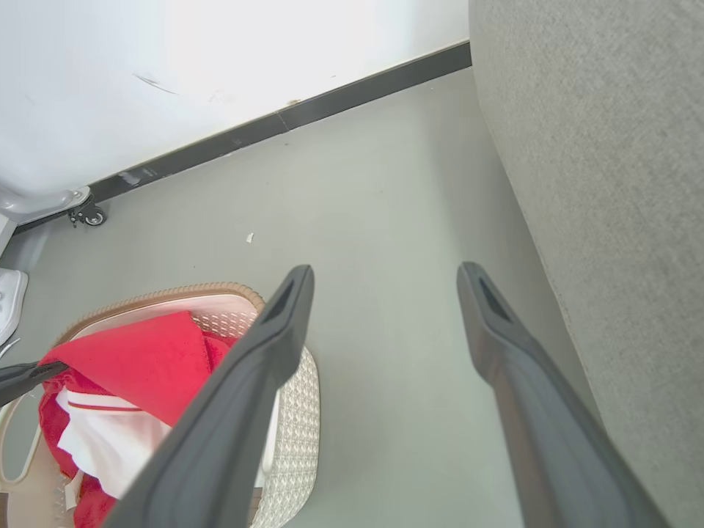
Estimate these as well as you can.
**Question:** When you look at this photo, can you tell me which of the two, the surface at column 85, row 258 or the white wall at column 116, row 73, is positioned farther away from the camera that took it? Answer in a sentence.
**Answer:** The surface at column 85, row 258 is farther.

**Question:** Tell me the distance from the viewpoint to the surface at column 414, row 234. Tell me briefly.
**Answer:** 48 cm, roughly.

**Question:** Compare the depth of the surface at column 160, row 64 and the small caster at column 90, row 218. Which is farther? Answer in a sentence.
**Answer:** I'd go with the small caster at column 90, row 218.

